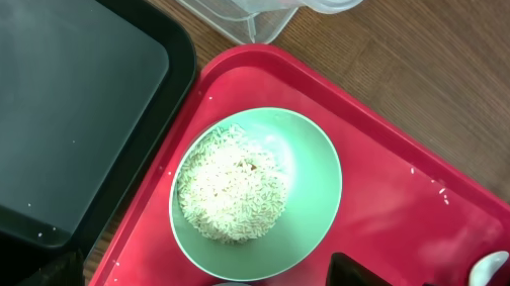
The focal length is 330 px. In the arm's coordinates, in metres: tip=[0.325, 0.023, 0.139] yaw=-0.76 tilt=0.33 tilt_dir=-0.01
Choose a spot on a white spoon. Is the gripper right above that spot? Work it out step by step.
White spoon: at (489, 264)
Spot straight below the gripper: (158, 157)
Gap right in the picture ≈ 0.343 m
Gap up in the picture ≈ -0.133 m
Picture right, in the arm's axes = (cos(yaw), sin(yaw)) = (cos(-0.76), sin(-0.76)) = (0.725, -0.689)
Picture up, in the arm's axes = (-sin(yaw), cos(yaw)) = (0.689, 0.725)
Move = gap right × picture right + gap up × picture up = 0.343 × (0.725, -0.689) + (-0.133) × (0.689, 0.725) = (0.157, -0.333) m
New position = tip + move = (0.325, 0.023) + (0.157, -0.333) = (0.482, -0.310) m
Distance to move = √(0.157² + (-0.333)²) = 0.368 m
Lined up (within 0.02 m)? 0.368 ≥ 0.02, so no
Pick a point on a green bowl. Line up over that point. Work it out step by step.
Green bowl: at (253, 260)
Spot straight below the gripper: (158, 157)
Gap right in the picture ≈ 0.066 m
Gap up in the picture ≈ -0.078 m
Picture right, in the arm's axes = (cos(yaw), sin(yaw)) = (cos(-0.76), sin(-0.76)) = (0.725, -0.689)
Picture up, in the arm's axes = (-sin(yaw), cos(yaw)) = (0.689, 0.725)
Move = gap right × picture right + gap up × picture up = 0.066 × (0.725, -0.689) + (-0.078) × (0.689, 0.725) = (-0.006, -0.102) m
New position = tip + move = (0.325, 0.023) + (-0.006, -0.102) = (0.319, -0.079) m
Distance to move = √((-0.006)² + (-0.102)²) = 0.102 m
Lined up already (within 0.02 m)? 0.102 ≥ 0.02, so no
